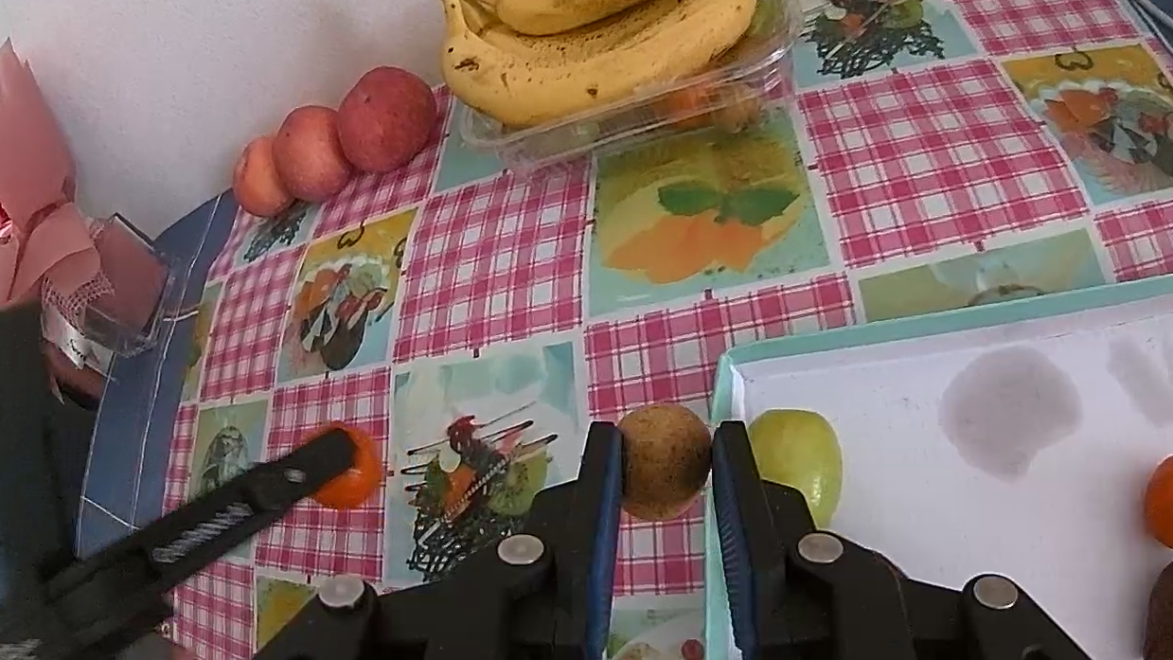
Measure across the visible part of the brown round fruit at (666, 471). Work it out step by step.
Physical span ≈ 2.7 cm
Opposite edges: (663, 402), (669, 519)
Apparent span = √((669 - 663)² + (519 - 402)²) = 117 px
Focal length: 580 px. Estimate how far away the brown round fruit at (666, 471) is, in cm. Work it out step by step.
Distance from the camera = focal length × physical span / apparent span = 580 × 2.7 / 117 = 13.4 cm
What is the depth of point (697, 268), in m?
0.265
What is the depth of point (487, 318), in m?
0.295
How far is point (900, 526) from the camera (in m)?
0.188
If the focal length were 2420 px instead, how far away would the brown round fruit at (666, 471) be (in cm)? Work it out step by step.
Distance from the camera = focal length × physical span / apparent span = 2420 × 2.7 / 117 = 55.8 cm
